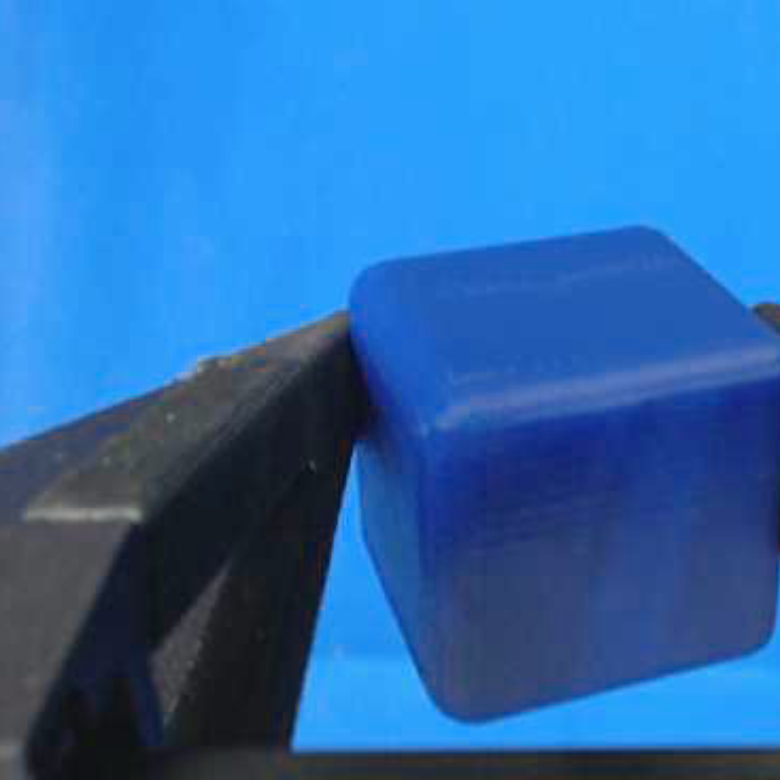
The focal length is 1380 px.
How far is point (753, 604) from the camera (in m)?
0.14
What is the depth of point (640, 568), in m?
0.13
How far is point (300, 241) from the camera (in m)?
0.37
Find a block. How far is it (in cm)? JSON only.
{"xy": [568, 468], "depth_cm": 12.5}
